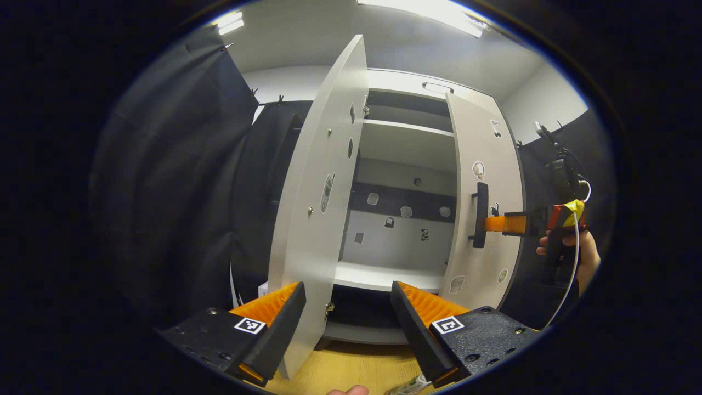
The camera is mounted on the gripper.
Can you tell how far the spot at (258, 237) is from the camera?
approximately 80.6 cm

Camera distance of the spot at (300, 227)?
approximately 13.4 cm

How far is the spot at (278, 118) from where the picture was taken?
approximately 92.0 cm

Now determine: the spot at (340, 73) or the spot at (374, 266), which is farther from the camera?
the spot at (374, 266)

